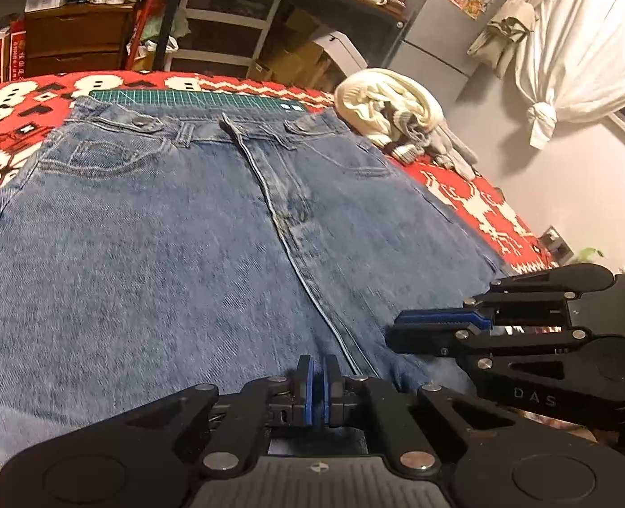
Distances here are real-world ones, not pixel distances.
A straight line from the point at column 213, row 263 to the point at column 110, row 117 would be 202 mm long.
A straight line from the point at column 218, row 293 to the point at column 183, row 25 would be 1507 mm long.
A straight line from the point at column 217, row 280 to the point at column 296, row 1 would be 1634 mm long.
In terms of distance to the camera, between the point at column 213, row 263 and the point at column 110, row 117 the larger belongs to the point at column 110, row 117.
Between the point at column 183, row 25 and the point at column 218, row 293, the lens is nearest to the point at column 218, row 293.
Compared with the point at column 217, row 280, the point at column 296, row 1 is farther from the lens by 1071 mm.
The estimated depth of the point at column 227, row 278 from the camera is 195 mm.
